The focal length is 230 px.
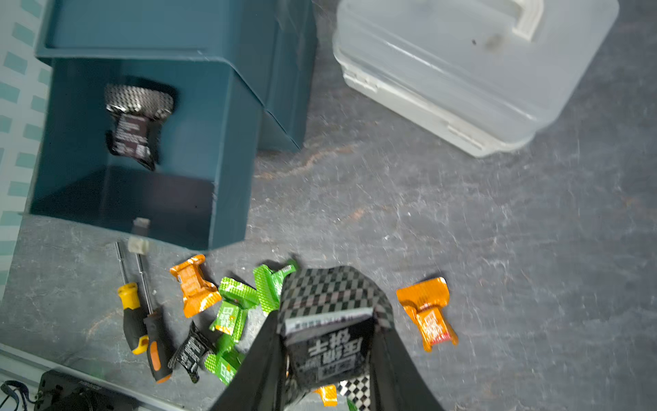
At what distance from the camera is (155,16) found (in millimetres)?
186

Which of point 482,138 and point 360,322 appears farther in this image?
point 482,138

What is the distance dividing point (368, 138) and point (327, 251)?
0.182 meters

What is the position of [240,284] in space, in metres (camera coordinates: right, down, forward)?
(-0.136, 0.131, 0.376)

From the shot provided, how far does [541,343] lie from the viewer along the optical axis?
308 millimetres

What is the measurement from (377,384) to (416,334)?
0.305 m

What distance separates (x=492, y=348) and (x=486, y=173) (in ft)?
0.748

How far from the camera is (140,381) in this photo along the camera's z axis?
394 millimetres

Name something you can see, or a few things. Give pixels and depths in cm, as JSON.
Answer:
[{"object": "black cookie", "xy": [330, 291], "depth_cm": 7.9}]

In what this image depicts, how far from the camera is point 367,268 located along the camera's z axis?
1.160 ft

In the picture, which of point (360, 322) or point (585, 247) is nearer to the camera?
point (360, 322)

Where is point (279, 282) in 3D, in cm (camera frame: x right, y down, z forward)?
(-6.8, 12.0, 35.5)

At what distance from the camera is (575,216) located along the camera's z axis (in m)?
0.318

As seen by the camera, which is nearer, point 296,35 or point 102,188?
point 102,188

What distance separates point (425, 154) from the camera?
358 millimetres

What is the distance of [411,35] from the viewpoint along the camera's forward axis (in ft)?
0.805

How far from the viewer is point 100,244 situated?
433 mm

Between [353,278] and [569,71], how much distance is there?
0.302 m
